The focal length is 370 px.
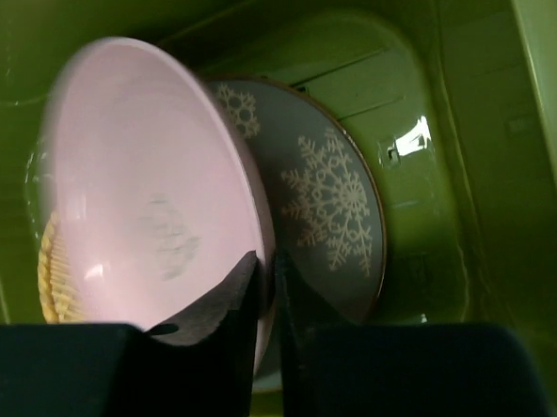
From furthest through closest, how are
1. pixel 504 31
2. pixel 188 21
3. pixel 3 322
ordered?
pixel 3 322 > pixel 188 21 > pixel 504 31

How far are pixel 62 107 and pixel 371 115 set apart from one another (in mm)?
187

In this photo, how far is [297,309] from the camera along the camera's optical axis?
0.089 metres

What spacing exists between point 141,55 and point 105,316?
16.2 centimetres

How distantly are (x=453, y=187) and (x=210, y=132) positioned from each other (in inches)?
5.58

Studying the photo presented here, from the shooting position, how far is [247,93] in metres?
0.248

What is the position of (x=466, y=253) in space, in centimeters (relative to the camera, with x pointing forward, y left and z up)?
(21.4, -10.9, -2.6)

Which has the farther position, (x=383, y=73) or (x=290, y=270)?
(x=383, y=73)

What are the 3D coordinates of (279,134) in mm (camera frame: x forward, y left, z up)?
(243, -1, 48)

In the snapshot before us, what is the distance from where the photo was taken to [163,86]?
18.2 cm

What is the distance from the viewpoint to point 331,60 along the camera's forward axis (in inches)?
9.47

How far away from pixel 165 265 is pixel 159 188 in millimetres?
46

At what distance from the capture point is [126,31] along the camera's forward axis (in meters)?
0.217

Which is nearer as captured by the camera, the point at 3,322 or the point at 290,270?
the point at 290,270

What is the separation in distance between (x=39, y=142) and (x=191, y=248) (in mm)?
195

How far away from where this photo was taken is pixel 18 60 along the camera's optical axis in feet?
0.727

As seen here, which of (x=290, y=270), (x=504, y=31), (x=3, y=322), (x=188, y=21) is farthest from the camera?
(x=3, y=322)

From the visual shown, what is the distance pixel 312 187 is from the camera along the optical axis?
23.8 cm

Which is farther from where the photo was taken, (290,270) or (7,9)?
(7,9)

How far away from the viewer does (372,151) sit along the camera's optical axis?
232mm

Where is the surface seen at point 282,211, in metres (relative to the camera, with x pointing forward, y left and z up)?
(0.245, -0.003, -0.002)

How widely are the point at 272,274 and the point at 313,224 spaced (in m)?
0.102

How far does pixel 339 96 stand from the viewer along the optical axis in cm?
23.8
